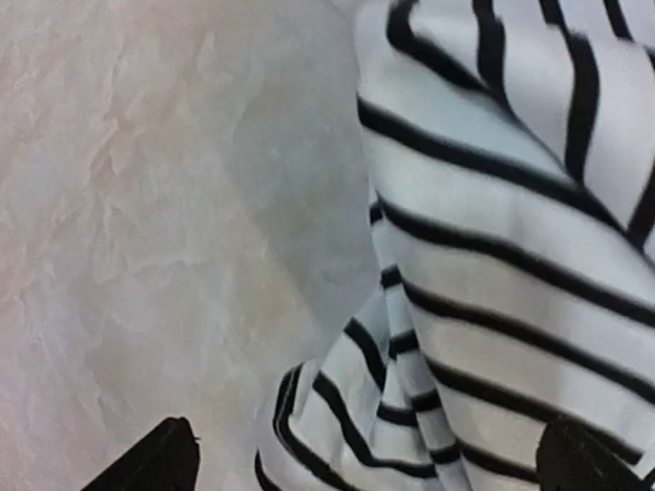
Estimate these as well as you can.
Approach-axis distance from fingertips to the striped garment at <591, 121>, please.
approximately 31 millimeters
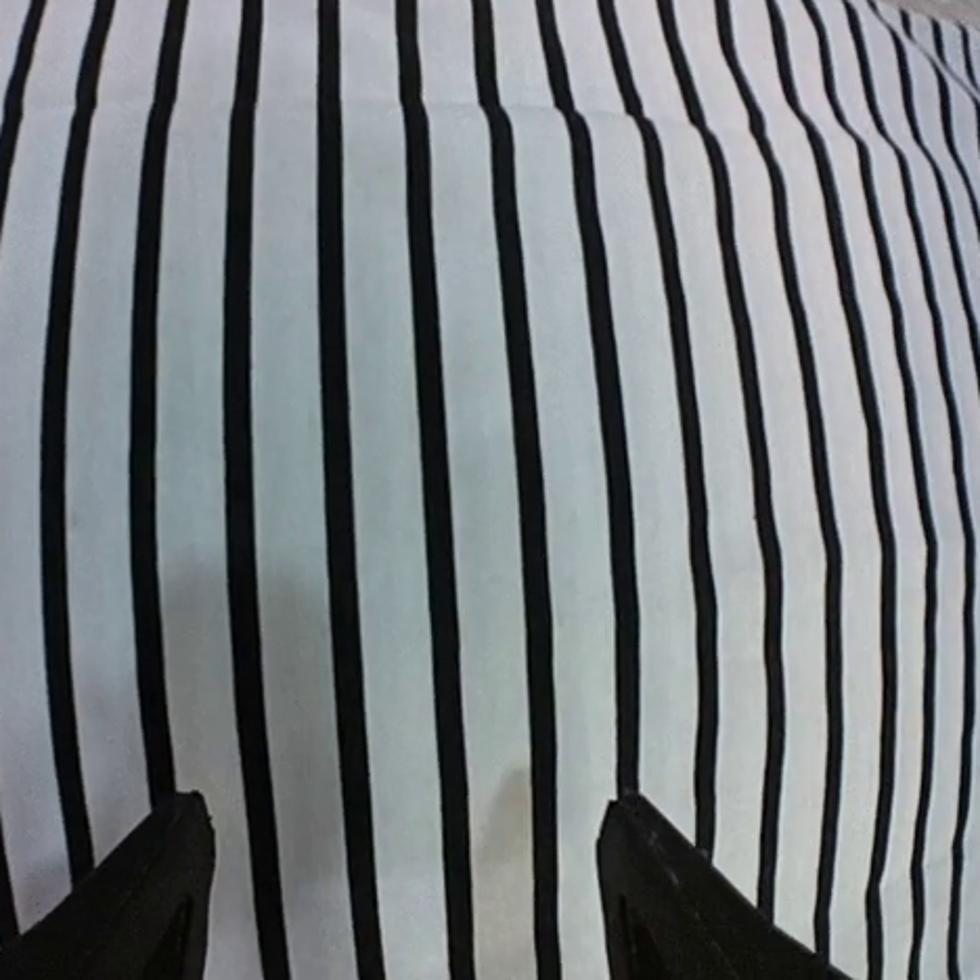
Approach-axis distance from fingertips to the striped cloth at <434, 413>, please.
approximately 68 millimeters
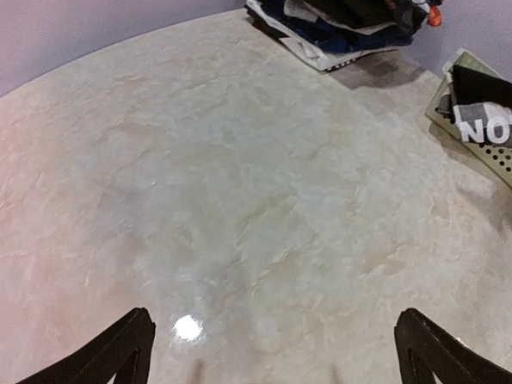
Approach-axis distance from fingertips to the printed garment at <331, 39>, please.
approximately 369 millimeters
